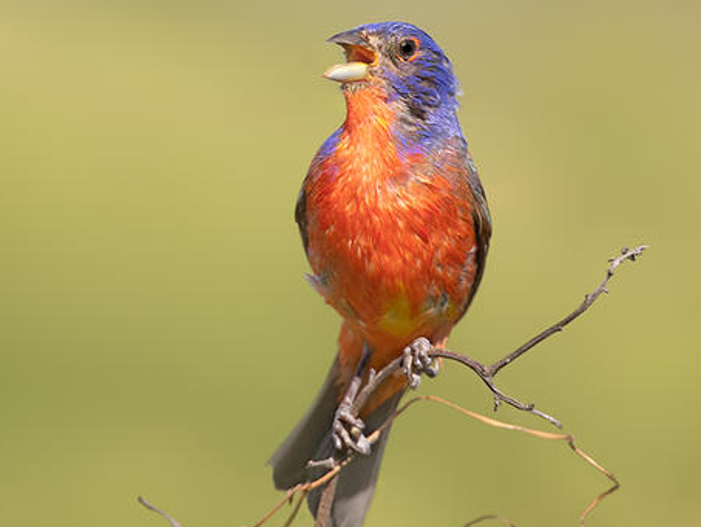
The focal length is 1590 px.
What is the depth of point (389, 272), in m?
0.421
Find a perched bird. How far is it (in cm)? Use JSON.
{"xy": [386, 246], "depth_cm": 42.0}
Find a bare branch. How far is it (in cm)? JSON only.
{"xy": [511, 356], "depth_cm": 34.3}
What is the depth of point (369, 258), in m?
0.420
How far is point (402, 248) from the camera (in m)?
0.421
